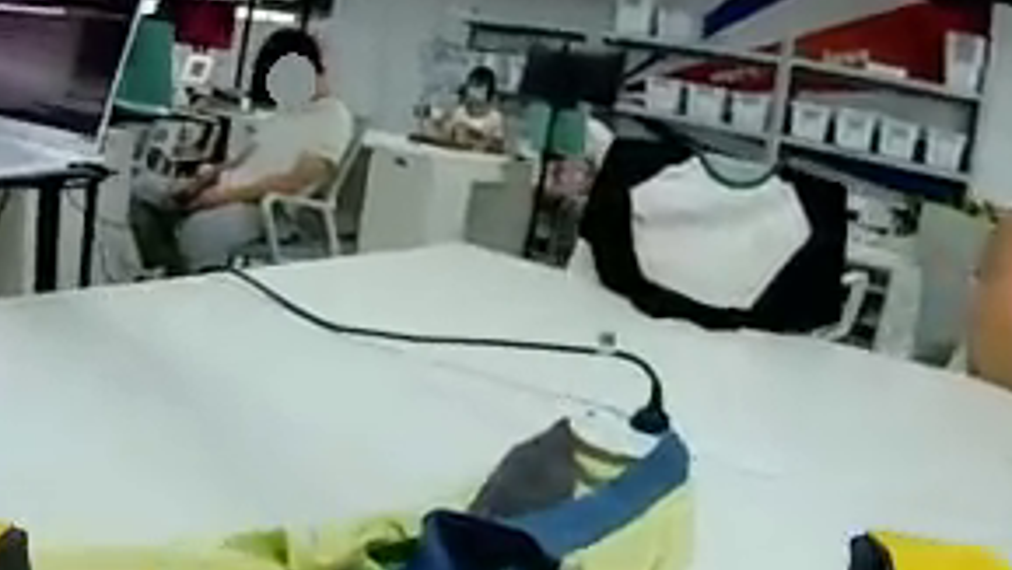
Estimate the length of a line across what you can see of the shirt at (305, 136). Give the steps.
Actual span ≈ 39.7 cm
Opposite edges: (246, 151), (352, 125)
Span in pixels = √((352 - 246)² + (151 - 125)²) = 109 px
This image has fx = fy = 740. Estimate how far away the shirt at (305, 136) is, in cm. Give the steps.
Depth = focal length · actual span / span in pixels = 740 · 39.7 / 109 = 269.5 cm
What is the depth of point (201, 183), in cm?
247.3
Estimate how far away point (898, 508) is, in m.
0.473
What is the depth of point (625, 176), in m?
1.302
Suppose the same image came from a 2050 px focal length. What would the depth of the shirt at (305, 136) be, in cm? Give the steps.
Depth = focal length · actual span / span in pixels = 2050 · 39.7 / 109 = 746.7 cm
